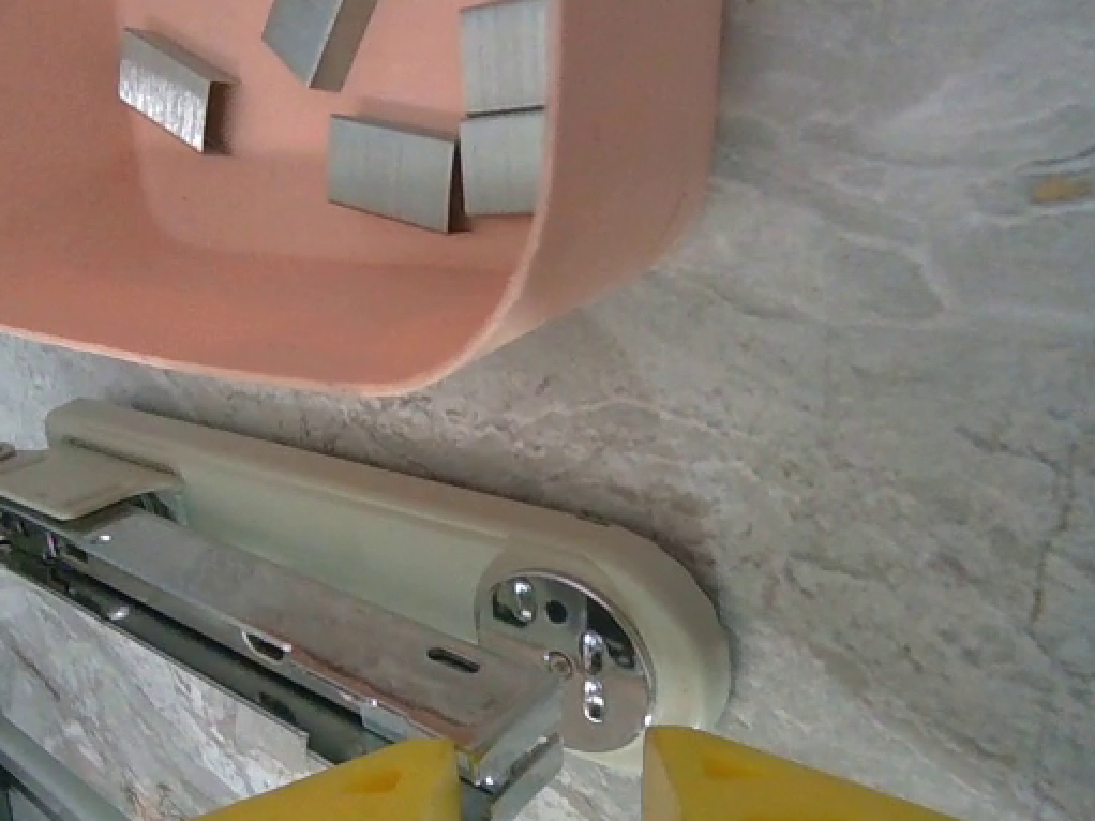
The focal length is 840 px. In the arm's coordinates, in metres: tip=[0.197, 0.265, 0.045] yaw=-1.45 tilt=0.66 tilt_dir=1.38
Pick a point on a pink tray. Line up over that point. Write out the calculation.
Pink tray: at (41, 213)
Spot straight below the gripper: (642, 694)
Gap right in the picture ≈ -0.111 m
Gap up in the picture ≈ 0.064 m
Picture right, in the arm's axes = (cos(yaw), sin(yaw)) = (cos(-1.45), sin(-1.45)) = (0.121, -0.993)
Picture up, in the arm's axes = (-sin(yaw), cos(yaw)) = (0.993, 0.121)
Move = gap right * picture right + gap up * picture up = -0.111 * (0.121, -0.993) + 0.064 * (0.993, 0.121) = (0.050, 0.118) m
Target = tip + move = (0.197, 0.265) + (0.050, 0.118) = (0.247, 0.383) m
Length of the move = sqrt(0.050^2 + 0.118^2) = 0.128 m
Lined up to begin with (within 0.02 m)? 0.128 >= 0.02, so no
